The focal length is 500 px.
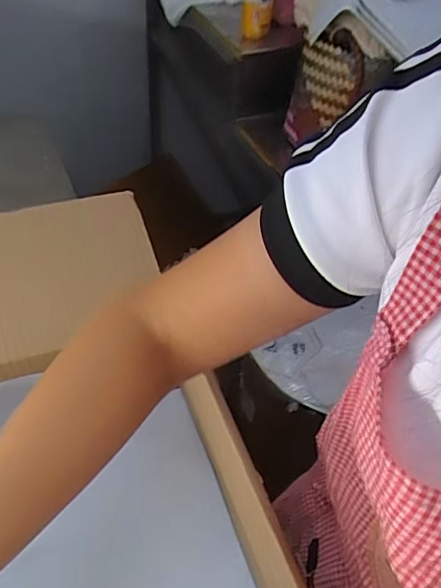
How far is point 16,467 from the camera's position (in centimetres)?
26.8

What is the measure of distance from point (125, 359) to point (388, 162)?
0.604 ft

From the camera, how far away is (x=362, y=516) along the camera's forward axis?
12.98 inches

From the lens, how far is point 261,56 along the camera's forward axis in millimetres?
1176

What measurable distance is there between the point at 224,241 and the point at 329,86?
2.661 ft

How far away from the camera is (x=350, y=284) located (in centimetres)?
28.5

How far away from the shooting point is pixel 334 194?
10.59 inches

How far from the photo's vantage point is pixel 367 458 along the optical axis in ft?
0.87

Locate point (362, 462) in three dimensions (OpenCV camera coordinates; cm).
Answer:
(7.8, 9.3, 27.0)

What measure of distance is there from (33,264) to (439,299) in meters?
0.39

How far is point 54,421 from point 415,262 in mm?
212

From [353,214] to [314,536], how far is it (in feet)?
1.05

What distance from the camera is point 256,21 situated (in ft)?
3.72

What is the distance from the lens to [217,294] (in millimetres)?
310

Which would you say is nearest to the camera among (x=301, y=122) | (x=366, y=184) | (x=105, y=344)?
(x=366, y=184)

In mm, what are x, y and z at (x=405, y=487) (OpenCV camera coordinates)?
(80, 84, 214)

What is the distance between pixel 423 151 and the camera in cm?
23.5

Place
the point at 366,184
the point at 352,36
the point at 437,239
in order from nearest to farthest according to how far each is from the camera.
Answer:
the point at 437,239, the point at 366,184, the point at 352,36

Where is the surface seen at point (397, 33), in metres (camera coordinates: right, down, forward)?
(0.306, -0.448, 0.930)

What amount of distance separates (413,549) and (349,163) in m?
0.19

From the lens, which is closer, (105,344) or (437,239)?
(437,239)

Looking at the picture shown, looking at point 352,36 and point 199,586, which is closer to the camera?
point 199,586

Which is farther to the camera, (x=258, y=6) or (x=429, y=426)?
(x=258, y=6)
